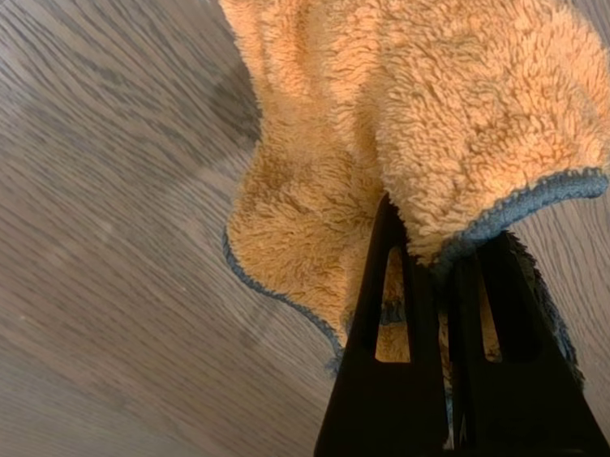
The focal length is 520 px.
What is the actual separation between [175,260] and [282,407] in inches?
6.78

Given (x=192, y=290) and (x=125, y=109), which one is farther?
(x=192, y=290)

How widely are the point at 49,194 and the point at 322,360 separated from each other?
8.81 inches

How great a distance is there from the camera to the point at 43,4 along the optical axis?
0.268 m

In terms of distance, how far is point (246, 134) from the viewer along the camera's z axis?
12.24 inches

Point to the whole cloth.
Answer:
[405,111]

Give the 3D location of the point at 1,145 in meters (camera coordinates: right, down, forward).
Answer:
(-0.163, -0.046, 0.307)

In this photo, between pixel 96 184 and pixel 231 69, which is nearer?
pixel 231 69

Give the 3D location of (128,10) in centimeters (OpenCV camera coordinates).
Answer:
(-8.7, -10.9, 27.1)

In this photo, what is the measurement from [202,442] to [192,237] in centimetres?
21.5

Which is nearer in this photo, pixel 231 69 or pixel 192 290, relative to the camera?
pixel 231 69

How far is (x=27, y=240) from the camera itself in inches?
13.48

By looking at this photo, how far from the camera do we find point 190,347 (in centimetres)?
40.1

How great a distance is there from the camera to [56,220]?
0.335 metres

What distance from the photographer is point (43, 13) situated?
0.270 m

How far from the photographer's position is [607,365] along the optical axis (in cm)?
46.5

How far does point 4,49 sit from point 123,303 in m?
0.171

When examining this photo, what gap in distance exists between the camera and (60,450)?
1.493 ft
